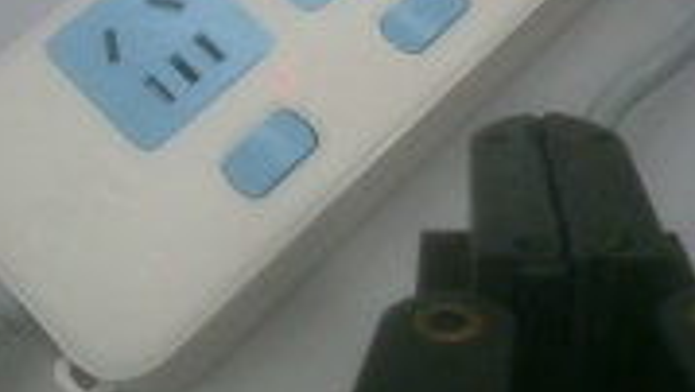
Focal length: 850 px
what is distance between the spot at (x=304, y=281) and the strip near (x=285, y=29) 5.4 centimeters
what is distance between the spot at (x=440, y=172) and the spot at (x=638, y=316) 11.3 centimeters
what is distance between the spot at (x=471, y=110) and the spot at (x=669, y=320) 12.3 centimeters
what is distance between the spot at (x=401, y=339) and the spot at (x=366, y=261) 11.5 centimeters
